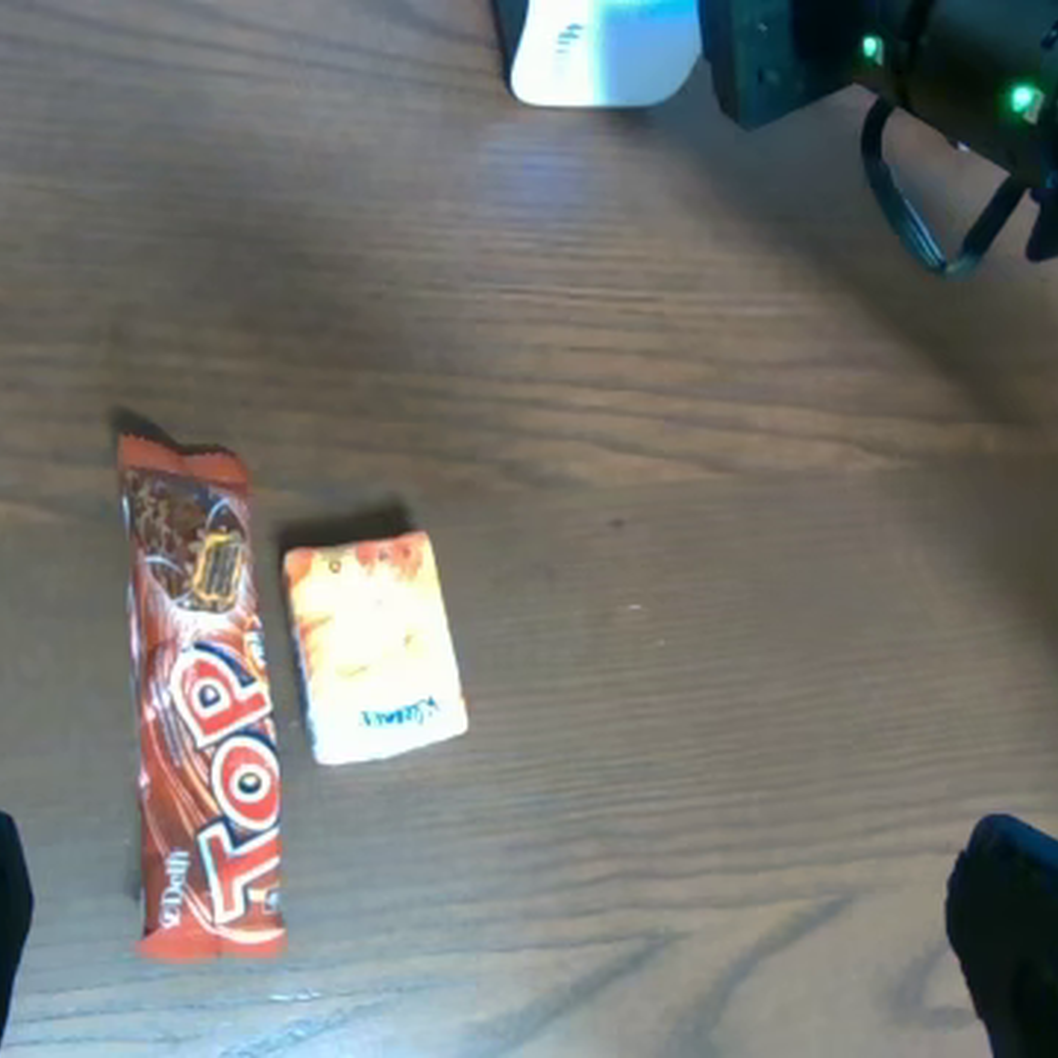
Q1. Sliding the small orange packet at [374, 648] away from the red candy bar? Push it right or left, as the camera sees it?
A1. right

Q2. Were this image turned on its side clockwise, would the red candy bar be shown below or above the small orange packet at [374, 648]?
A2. above

